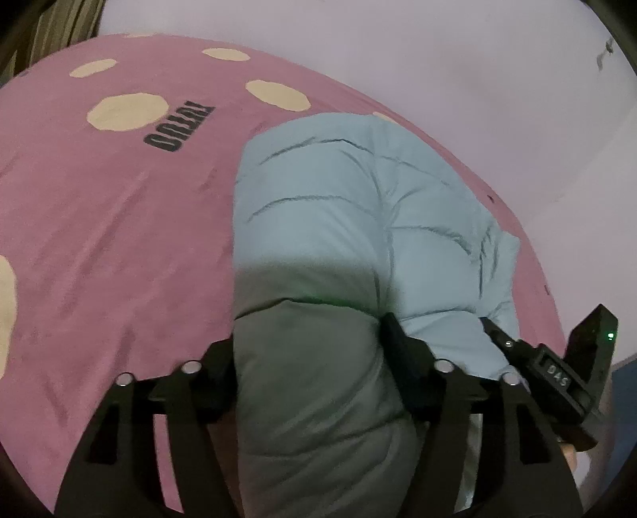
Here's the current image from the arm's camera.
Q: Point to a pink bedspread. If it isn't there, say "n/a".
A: [120, 247]
